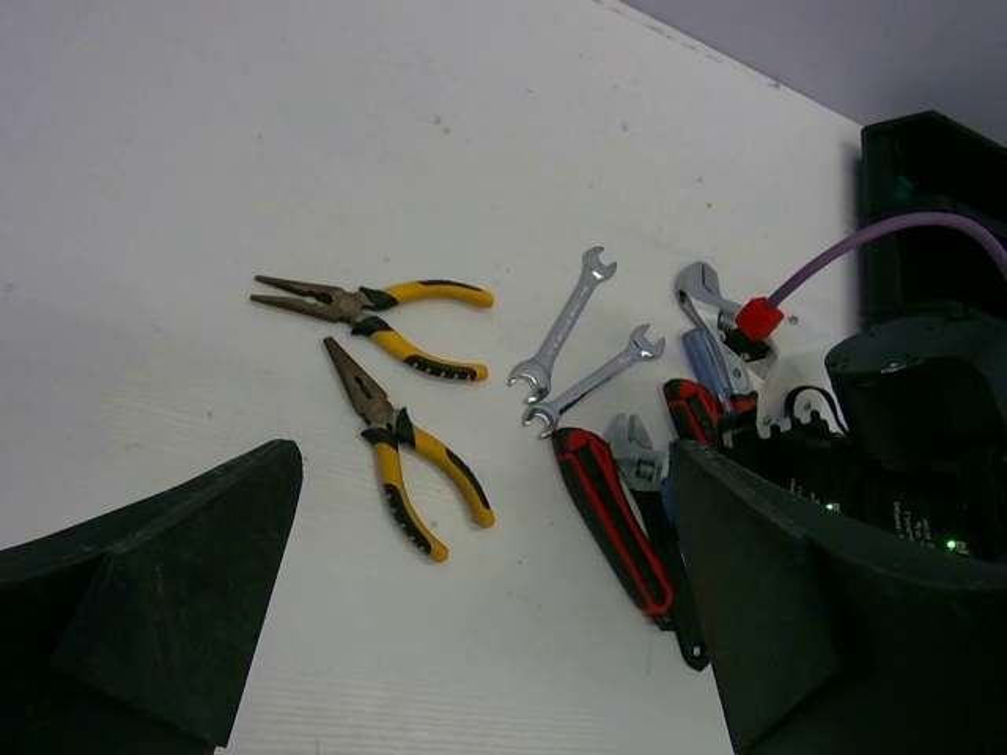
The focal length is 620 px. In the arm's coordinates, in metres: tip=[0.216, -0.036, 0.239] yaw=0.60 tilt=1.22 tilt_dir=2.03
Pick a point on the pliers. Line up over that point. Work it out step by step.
Pliers: pixel (326, 302)
Spot straight below the gripper: (352, 531)
Offset right in the picture ≈ -0.027 m
Offset up in the picture ≈ 0.150 m
Picture right, in the arm's axes = (cos(yaw), sin(yaw)) = (cos(0.60), sin(0.60)) = (0.825, 0.565)
Picture up, in the arm's axes = (-sin(yaw), cos(yaw)) = (-0.565, 0.825)
Move = offset right × picture right + offset up × picture up = -0.027 × (0.825, 0.565) + 0.150 × (-0.565, 0.825) = (-0.107, 0.108) m
Goal = tip + move = (0.216, -0.036) + (-0.107, 0.108) = (0.109, 0.072) m
Length of the move = √((-0.107)² + 0.108²) = 0.152 m
Lined up to begin with (within 0.02 m)? 0.152 ≥ 0.02, so no
